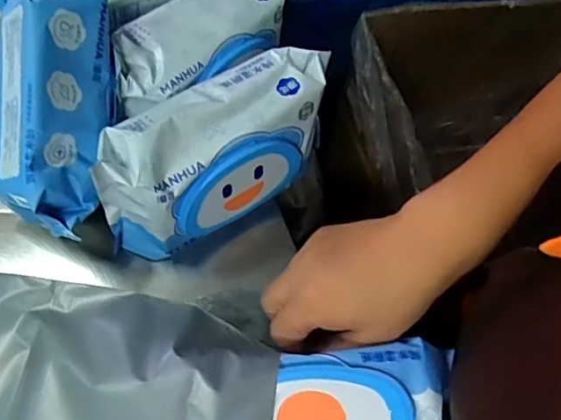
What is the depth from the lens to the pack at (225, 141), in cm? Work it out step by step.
Edge pixels: (92, 177), (327, 60)
True span parallel to the image plane ≈ 20.4 cm
Apparent span = √((327 − 92)² + (177 − 60)²) = 263 px
Focal length ≈ 560 px
Depth = focal length × true span / apparent span = 560 × 20.4 / 263 = 43.4 cm
